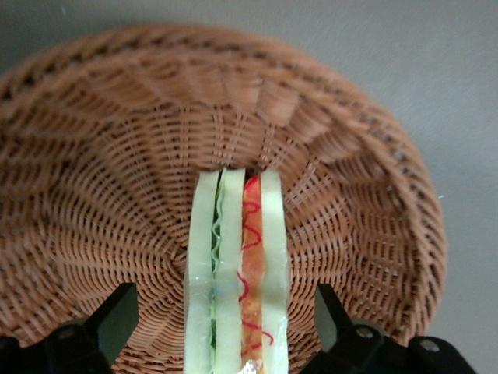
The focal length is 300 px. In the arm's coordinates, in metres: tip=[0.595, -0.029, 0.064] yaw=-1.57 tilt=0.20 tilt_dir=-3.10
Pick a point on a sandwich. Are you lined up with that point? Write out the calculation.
Sandwich: at (236, 250)
Spot straight below the gripper: (228, 288)
Offset right in the picture ≈ 0.006 m
Offset up in the picture ≈ 0.026 m
Picture right, in the arm's axes = (cos(yaw), sin(yaw)) = (cos(-1.57), sin(-1.57)) = (0.001, -1.000)
Picture up, in the arm's axes = (-sin(yaw), cos(yaw)) = (1.000, 0.001)
Move = offset right · picture right + offset up · picture up = 0.006 · (0.001, -1.000) + 0.026 · (1.000, 0.001) = (0.026, -0.006) m
Goal = tip + move = (0.595, -0.029) + (0.026, -0.006) = (0.621, -0.035) m
Length of the move = √(0.026² + (-0.006)²) = 0.027 m
Lined up (within 0.02 m)? 0.027 ≥ 0.02, so no
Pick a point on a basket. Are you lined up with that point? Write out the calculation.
Basket: at (109, 195)
Spot straight below the gripper: (228, 288)
Offset right in the picture ≈ -0.079 m
Offset up in the picture ≈ 0.035 m
Picture right, in the arm's axes = (cos(yaw), sin(yaw)) = (cos(-1.57), sin(-1.57)) = (0.001, -1.000)
Picture up, in the arm's axes = (-sin(yaw), cos(yaw)) = (1.000, 0.001)
Move = offset right · picture right + offset up · picture up = -0.079 · (0.001, -1.000) + 0.035 · (1.000, 0.001) = (0.035, 0.079) m
Goal = tip + move = (0.595, -0.029) + (0.035, 0.079) = (0.630, 0.050) m
Length of the move = √(0.035² + 0.079²) = 0.086 m
Lined up (within 0.02 m)? 0.086 ≥ 0.02, so no
